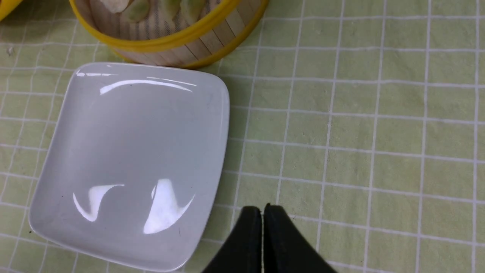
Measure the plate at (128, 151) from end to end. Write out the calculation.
True span ≈ 24.0 cm
Edge pixels: (104, 259), (164, 67)
Apparent span = √((164 − 104)² + (259 − 67)²) = 201 px
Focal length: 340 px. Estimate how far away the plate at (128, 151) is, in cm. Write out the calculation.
Depth = focal length × true span / apparent span = 340 × 24.0 / 201 = 40.6 cm
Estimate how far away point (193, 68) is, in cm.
44.0
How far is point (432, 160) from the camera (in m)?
0.344
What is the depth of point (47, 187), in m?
0.445
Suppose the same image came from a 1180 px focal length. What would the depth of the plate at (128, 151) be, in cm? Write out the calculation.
Depth = focal length × true span / apparent span = 1180 × 24.0 / 201 = 140.9 cm
